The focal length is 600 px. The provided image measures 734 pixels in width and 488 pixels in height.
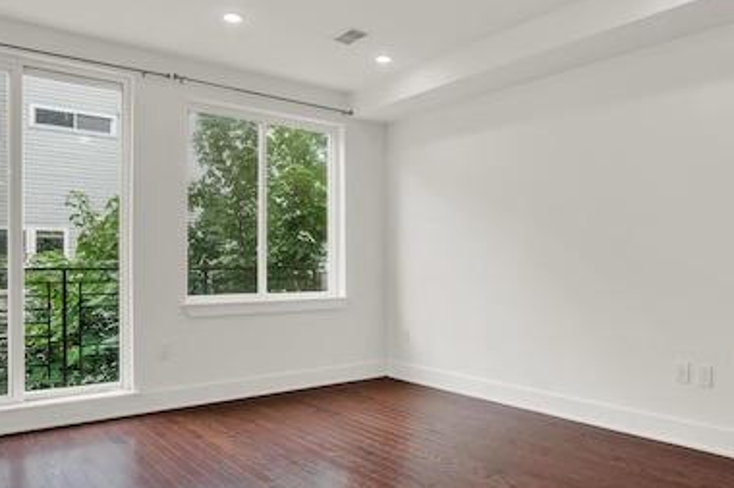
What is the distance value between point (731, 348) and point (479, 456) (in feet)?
5.23

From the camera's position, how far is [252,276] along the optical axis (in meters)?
5.31

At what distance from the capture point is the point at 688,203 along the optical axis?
352 centimetres

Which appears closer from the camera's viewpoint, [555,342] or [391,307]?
[555,342]

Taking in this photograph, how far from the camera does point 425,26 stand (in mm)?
4105

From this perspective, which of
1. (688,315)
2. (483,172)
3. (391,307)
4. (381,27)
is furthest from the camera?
(391,307)

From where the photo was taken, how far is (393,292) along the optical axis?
592 centimetres

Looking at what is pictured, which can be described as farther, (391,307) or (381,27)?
(391,307)

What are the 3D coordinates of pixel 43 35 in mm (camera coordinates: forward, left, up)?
(4368, 2175, 1408)

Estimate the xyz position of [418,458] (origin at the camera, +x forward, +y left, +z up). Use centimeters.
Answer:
(341, -30, -125)

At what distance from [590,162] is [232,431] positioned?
10.1ft

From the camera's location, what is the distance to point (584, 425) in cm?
396

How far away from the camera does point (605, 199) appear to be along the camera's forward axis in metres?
3.98

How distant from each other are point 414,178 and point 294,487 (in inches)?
131

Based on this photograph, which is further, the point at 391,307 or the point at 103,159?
the point at 391,307

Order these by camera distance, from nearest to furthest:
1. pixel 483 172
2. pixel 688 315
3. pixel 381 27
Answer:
pixel 688 315
pixel 381 27
pixel 483 172

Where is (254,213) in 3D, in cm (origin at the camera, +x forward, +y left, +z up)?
(534, 96, 26)

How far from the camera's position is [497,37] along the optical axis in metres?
4.21

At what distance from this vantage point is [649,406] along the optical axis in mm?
3647

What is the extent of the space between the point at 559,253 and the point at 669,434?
1434mm

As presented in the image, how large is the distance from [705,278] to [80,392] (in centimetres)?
432

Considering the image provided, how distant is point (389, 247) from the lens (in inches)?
235

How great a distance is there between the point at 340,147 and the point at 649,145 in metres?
2.95
